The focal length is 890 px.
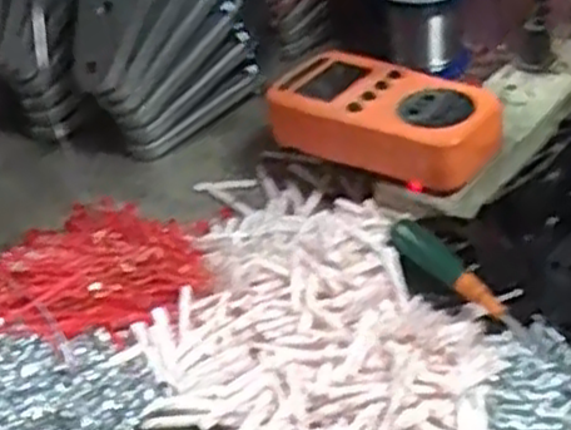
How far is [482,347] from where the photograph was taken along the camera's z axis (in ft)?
1.326

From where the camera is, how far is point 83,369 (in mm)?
436

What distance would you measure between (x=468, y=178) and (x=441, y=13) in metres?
0.155

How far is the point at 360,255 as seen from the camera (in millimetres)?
436

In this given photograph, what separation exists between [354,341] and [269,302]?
48 mm

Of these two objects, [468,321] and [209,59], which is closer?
[468,321]

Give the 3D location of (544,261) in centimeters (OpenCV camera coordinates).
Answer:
(12.4, 2.2, 43.3)

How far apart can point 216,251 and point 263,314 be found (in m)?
0.062

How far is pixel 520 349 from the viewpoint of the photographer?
40.6 cm

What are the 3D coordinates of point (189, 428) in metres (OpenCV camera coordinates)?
(-0.043, 0.095, 0.404)

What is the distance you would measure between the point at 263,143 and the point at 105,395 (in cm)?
19.5

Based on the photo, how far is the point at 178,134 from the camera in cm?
57.1

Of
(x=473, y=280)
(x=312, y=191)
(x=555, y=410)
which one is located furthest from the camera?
(x=312, y=191)

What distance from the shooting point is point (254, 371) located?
412mm

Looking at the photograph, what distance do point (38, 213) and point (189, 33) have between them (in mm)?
168

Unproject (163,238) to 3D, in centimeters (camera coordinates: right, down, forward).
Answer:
(-6.5, 1.3, 47.6)

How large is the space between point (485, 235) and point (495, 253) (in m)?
0.020

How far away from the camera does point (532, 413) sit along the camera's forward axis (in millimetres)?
374

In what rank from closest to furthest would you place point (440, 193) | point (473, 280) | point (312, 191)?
point (473, 280) < point (440, 193) < point (312, 191)

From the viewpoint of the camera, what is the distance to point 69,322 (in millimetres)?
454

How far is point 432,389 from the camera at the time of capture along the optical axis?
38.4cm

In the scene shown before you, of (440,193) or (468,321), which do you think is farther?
(440,193)

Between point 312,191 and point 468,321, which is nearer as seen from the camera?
point 468,321
